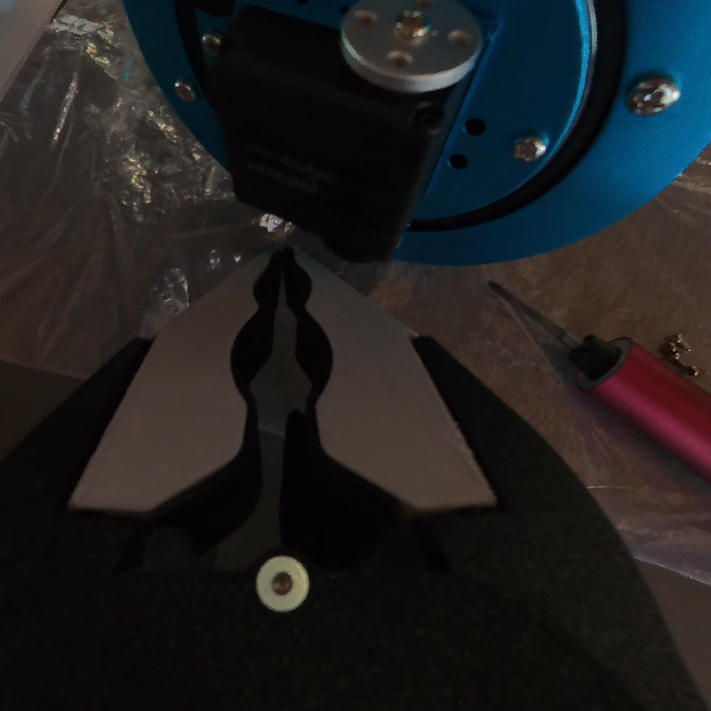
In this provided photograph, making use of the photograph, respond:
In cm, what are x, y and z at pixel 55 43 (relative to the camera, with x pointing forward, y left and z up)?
(14.9, 12.2, 12.7)

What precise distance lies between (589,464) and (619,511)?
0.049 ft

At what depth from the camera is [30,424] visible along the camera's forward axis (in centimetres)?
14.4

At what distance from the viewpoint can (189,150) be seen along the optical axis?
0.493 feet

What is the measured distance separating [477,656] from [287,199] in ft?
0.265

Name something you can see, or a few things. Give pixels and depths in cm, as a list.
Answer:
- silver round horn (412, 39): 6.2 cm
- black servo (326, 163): 7.8 cm
- magenta-handled screwdriver (701, 428): 14.2 cm

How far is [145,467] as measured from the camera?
0.067 metres

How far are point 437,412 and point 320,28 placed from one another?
6.8 centimetres

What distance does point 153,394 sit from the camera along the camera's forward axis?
7.8cm

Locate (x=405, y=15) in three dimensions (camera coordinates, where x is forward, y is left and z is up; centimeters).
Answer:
(6.2, -0.7, 5.0)

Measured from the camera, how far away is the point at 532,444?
8.0 centimetres

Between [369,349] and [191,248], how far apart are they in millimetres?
90

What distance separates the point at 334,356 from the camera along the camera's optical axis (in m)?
0.092

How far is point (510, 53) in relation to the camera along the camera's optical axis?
0.074 metres

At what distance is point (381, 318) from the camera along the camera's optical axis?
0.339 ft
